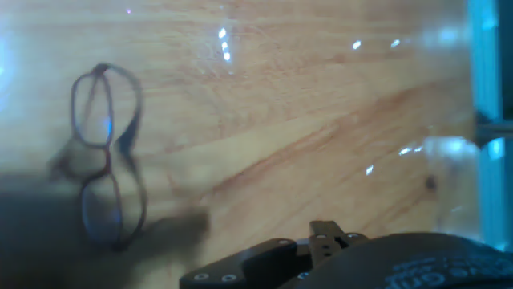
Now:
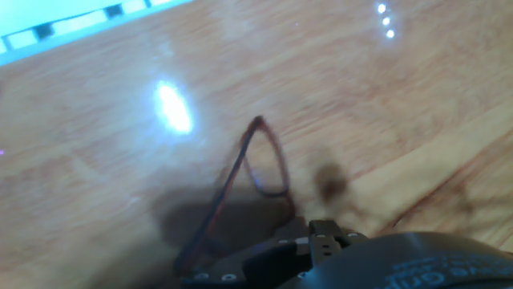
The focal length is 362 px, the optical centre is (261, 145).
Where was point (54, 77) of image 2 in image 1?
out of view
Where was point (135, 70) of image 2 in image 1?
out of view
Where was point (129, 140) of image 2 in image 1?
out of view
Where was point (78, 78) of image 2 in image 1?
out of view
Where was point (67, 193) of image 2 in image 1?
out of view
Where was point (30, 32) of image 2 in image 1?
out of view
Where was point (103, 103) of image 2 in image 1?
out of view
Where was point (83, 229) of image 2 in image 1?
out of view
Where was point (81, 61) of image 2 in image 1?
out of view
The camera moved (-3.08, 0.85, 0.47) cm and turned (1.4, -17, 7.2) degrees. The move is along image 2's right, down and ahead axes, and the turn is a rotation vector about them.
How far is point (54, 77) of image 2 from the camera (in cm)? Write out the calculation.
In image 1: out of view, so can't triangulate
Depth by eye: about 22.9 cm
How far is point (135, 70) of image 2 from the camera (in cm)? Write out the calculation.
In image 1: out of view, so can't triangulate
Depth by eye: about 24.1 cm
